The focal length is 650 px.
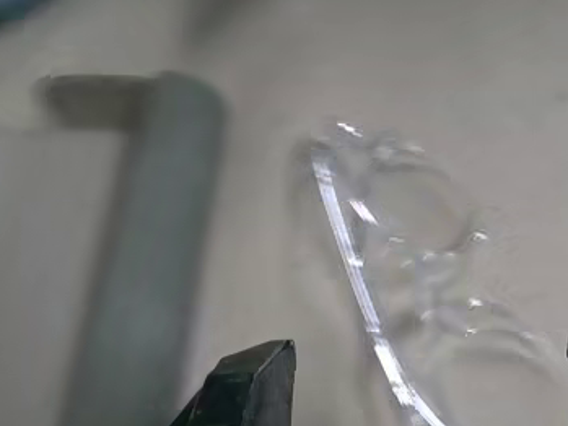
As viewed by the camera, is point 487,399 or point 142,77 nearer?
point 487,399

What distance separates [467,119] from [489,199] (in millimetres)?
29

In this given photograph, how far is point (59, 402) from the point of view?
17.1cm

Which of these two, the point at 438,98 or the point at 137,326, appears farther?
the point at 438,98

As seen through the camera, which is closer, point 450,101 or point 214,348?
point 214,348

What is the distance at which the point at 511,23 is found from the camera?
22.3 centimetres

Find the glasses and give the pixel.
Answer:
(430, 389)

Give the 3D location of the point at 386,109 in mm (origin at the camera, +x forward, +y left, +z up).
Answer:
(210, -33, 33)

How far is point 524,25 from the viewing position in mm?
222

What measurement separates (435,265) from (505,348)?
3.1cm

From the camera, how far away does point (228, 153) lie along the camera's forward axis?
207 millimetres

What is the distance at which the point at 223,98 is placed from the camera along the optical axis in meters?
0.22

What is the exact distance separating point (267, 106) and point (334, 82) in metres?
0.02

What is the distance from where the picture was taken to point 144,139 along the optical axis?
7.38 inches

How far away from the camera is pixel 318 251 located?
189 mm

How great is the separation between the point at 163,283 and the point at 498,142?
111mm

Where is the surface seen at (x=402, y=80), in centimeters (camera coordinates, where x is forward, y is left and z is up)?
(21.5, -3.9, 4.4)

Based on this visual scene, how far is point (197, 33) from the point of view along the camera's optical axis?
0.757 feet
